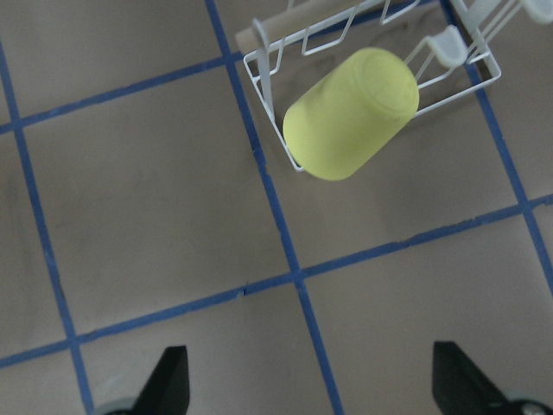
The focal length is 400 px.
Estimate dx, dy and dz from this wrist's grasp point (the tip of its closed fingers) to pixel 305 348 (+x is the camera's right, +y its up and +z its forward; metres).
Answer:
(0.015, -0.083, 0.239)

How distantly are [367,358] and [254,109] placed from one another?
0.910ft

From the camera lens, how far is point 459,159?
411mm

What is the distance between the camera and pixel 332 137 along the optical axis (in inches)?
12.25

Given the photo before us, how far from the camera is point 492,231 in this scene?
1.320ft

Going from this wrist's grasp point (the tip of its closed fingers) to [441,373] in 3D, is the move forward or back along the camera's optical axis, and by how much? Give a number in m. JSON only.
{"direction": "back", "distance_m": 0.023}

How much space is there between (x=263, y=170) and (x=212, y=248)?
9.6 cm

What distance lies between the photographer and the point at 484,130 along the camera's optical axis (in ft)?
1.351

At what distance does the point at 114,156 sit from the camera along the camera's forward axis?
0.425 metres

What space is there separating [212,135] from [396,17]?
0.231 metres

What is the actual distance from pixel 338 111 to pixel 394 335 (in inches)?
9.19

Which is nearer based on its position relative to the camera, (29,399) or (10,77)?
(29,399)

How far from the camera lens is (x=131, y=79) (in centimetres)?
43.2

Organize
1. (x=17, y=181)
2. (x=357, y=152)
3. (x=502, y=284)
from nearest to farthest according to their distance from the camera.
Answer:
(x=357, y=152) → (x=502, y=284) → (x=17, y=181)

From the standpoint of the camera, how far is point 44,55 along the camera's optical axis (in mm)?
439

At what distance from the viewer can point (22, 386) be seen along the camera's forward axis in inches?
15.99

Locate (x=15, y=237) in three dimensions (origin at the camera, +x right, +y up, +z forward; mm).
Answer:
(-275, -31, 420)

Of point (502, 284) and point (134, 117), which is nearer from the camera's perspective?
point (502, 284)

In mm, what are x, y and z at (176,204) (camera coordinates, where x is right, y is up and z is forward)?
(-106, 3, 417)

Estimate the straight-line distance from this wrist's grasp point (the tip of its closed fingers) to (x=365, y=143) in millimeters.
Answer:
187

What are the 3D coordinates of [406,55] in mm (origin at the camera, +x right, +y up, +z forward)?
(135, 160, 422)

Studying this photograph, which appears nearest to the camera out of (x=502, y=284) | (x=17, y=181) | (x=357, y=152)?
(x=357, y=152)

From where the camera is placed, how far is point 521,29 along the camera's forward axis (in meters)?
0.420

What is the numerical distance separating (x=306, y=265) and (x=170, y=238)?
142 mm

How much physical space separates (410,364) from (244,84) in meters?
0.331

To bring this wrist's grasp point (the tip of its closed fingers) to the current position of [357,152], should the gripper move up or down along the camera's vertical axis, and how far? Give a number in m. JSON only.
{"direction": "up", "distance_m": 0.101}
